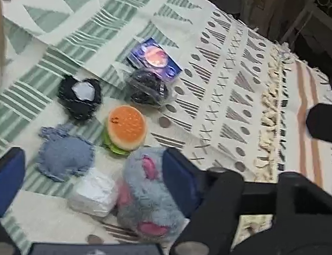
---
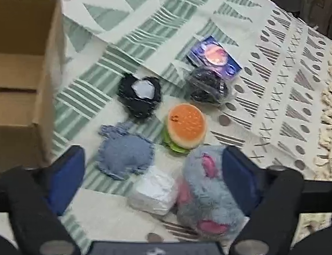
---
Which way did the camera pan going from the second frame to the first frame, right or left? Right.
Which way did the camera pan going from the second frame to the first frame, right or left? Right.
